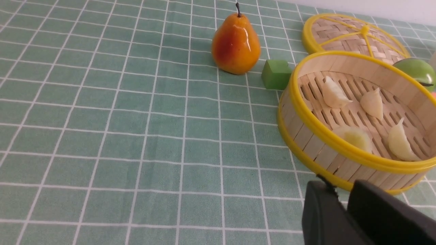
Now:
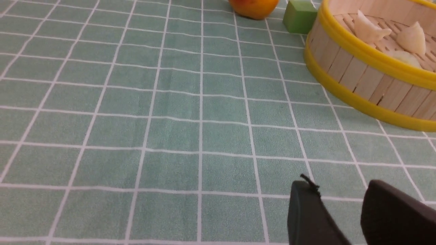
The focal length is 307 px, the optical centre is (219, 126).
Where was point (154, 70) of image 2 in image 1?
[142, 137]
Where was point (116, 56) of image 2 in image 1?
[108, 124]
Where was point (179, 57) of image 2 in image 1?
[165, 122]
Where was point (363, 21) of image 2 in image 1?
[330, 87]
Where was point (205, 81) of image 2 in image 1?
[186, 148]
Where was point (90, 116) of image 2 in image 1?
[85, 191]
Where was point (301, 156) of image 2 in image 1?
[264, 227]
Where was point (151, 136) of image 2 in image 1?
[136, 210]
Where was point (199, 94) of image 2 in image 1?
[181, 163]
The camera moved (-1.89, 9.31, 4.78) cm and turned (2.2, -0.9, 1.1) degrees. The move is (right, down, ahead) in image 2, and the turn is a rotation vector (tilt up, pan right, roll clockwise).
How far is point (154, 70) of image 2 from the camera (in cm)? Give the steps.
In image 1: (142, 137)
Lens distortion: small
Corrected for the turn = (142, 137) rotated by (-2.2, 0.9, -1.1) degrees = (147, 150)
Shift in y = 150 - 70 = 80 px
Pixels from centre = 150 - 126 = 24 px
Depth = (focal length * move down - pixels from centre * move ahead) / shift = (307 * 9.31 - 24 * 4.78) / 80 = (2858.17 - 114.72) / 80 = 2743.45 / 80 = 34.3 cm
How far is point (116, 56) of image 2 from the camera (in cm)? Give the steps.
In image 1: (108, 124)
Lens distortion: small
Corrected for the turn = (108, 124) rotated by (-2.2, 0.9, -1.1) degrees = (113, 138)
Shift in y = 138 - 56 = 82 px
Pixels from centre = 138 - 126 = 12 px
Depth = (focal length * move down - pixels from centre * move ahead) / shift = (307 * 9.31 - 12 * 4.78) / 82 = (2858.17 - 57.36) / 82 = 2800.81 / 82 = 34.2 cm
